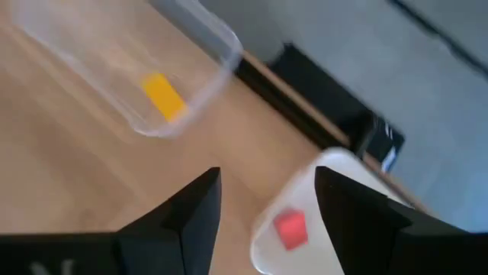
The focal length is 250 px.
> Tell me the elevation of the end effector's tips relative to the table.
20.5 centimetres
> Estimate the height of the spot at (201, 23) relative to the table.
1.9 centimetres
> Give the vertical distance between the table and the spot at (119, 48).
0.0 centimetres
